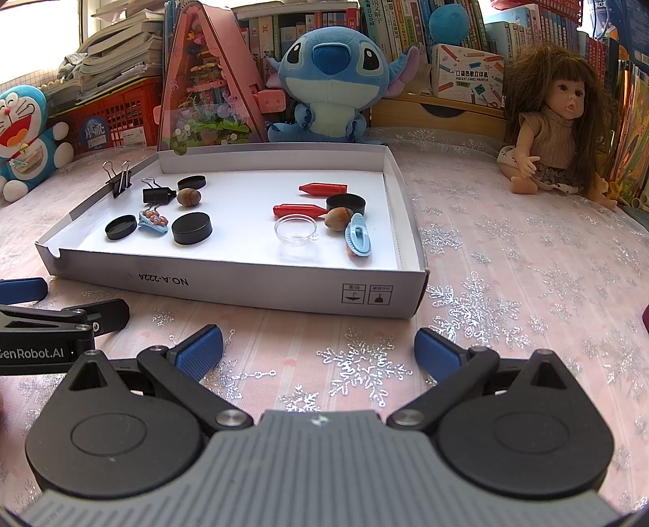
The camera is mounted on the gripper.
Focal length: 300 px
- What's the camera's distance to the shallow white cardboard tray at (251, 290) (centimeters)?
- The range from the camera to the shallow white cardboard tray at (251, 290) is 16 cm.
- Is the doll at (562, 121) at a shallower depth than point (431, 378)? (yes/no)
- no
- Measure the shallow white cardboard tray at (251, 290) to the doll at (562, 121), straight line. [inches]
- distance from the shallow white cardboard tray at (251, 290) to the doll at (562, 121) is roughly 18 in
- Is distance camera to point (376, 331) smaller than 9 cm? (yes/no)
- no
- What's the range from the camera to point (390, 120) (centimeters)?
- The range from the camera to point (390, 120) is 44 cm.
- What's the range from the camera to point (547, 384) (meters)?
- Along the camera's viewing axis, point (547, 384) is 0.06 m out.
